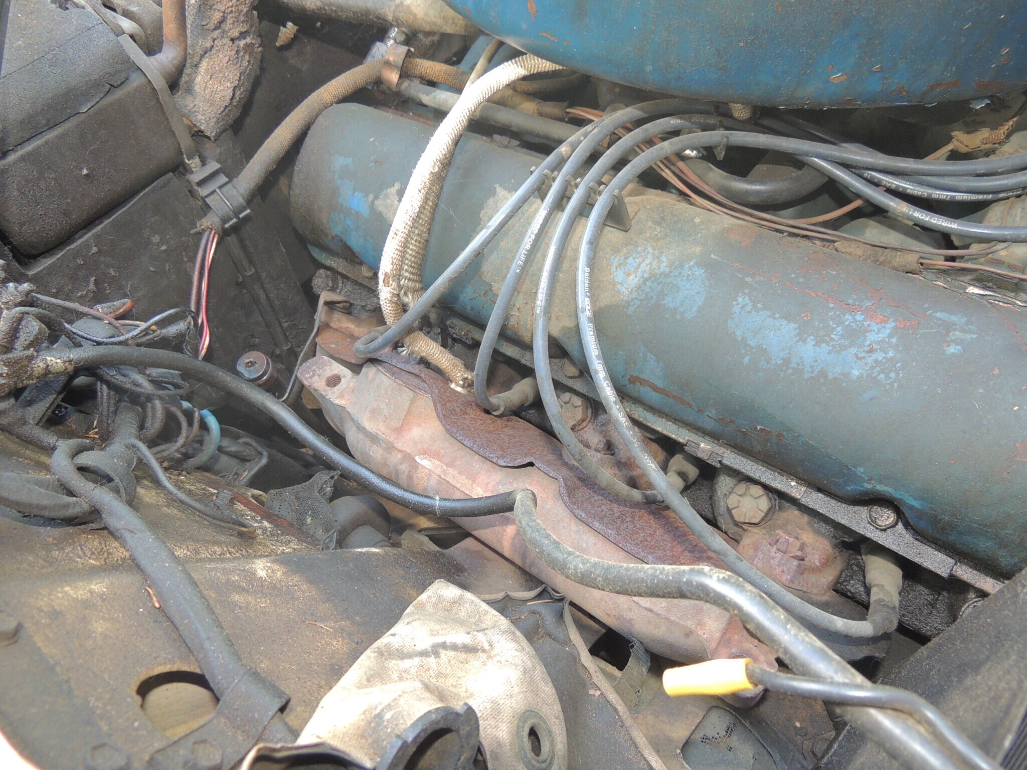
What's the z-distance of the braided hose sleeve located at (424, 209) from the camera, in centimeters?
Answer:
58 centimeters
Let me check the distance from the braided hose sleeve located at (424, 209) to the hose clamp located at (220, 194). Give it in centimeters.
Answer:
21 centimeters
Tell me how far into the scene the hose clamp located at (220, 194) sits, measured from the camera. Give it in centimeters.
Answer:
68 centimeters
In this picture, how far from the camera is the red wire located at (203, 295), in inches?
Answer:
28 inches
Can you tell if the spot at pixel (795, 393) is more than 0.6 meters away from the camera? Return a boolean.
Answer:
false
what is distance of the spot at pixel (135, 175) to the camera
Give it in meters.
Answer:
0.63 meters
